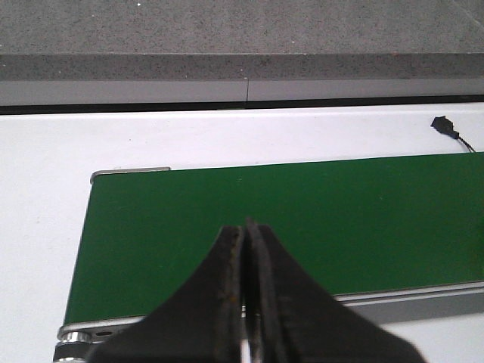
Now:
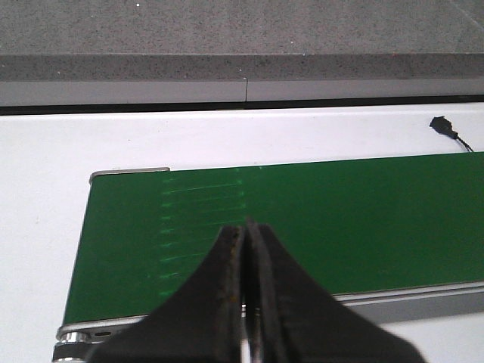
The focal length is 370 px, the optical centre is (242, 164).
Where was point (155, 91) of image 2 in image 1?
[156, 91]
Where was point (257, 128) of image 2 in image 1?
[258, 128]
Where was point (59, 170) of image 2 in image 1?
[60, 170]
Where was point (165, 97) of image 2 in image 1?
[166, 96]
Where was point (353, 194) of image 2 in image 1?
[355, 194]
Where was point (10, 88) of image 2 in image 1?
[11, 88]
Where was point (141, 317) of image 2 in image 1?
[142, 317]
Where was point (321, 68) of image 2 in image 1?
[323, 68]
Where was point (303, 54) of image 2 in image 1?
[304, 53]
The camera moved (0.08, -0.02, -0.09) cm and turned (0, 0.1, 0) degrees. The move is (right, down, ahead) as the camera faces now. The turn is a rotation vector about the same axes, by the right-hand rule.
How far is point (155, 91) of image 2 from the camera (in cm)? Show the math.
In image 1: (156, 91)
Lens distortion: small
Without the rotation = (156, 91) rotated by (0, -0.1, 0) degrees = (155, 91)
Parallax in x = 155 - 155 = 0 px, too small to triangulate
Estimated depth ≈ 54.6 cm
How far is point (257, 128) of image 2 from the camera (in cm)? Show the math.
In image 1: (258, 128)
Lens distortion: small
Without the rotation = (258, 128) rotated by (0, -0.1, 0) degrees = (257, 128)
Parallax in x = 257 - 257 = 0 px, too small to triangulate
Estimated depth ≈ 54.5 cm
